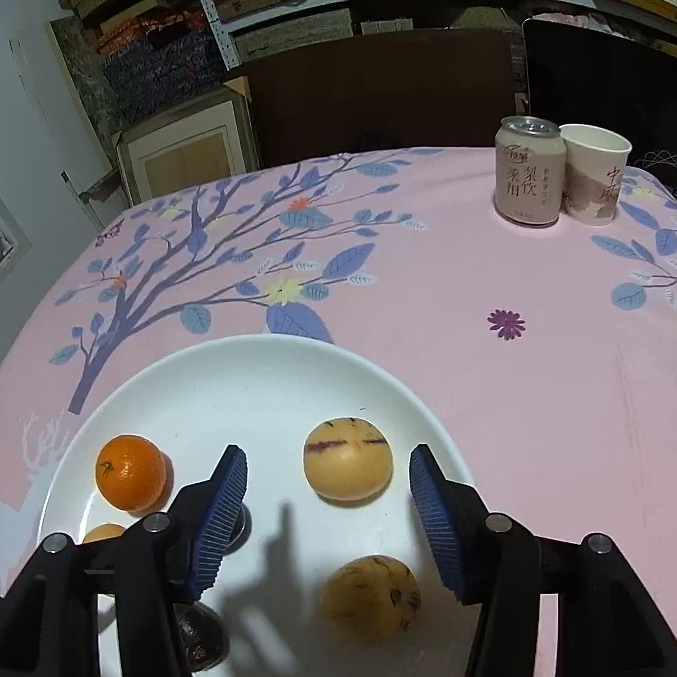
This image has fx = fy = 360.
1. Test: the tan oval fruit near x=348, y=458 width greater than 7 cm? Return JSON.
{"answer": false}
